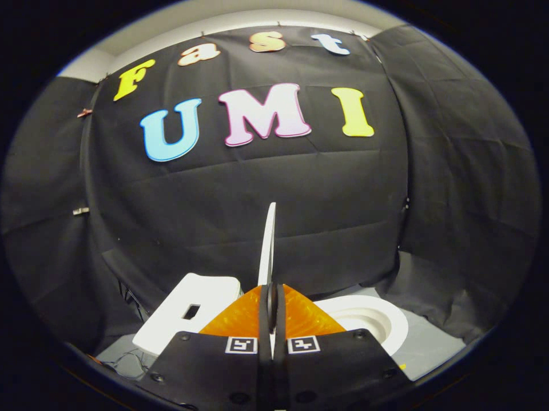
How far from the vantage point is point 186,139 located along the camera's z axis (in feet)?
2.211

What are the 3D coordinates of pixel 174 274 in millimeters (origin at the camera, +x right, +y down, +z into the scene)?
(-494, 388, 771)

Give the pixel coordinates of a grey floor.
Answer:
(434, 348)

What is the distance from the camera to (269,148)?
69.9cm

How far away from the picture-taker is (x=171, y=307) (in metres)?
0.304

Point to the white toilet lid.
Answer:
(269,245)

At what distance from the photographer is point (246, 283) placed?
2.573ft

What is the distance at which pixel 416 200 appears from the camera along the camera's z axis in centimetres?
76.9

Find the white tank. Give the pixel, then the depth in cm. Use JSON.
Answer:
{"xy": [189, 311], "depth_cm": 31.0}

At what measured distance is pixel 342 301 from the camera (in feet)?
1.486

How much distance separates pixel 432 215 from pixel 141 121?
1.510m

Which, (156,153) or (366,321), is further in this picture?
(156,153)

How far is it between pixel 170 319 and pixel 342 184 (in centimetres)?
77.2

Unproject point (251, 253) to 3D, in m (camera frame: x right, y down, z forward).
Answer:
(-0.097, 0.231, 0.756)

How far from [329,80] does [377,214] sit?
776mm

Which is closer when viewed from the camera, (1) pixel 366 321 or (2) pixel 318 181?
(1) pixel 366 321

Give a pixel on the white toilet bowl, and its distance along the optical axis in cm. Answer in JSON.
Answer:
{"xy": [369, 319], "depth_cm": 38.7}

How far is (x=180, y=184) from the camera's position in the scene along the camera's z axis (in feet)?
2.295

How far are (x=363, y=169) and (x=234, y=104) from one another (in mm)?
637

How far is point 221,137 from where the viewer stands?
682 mm
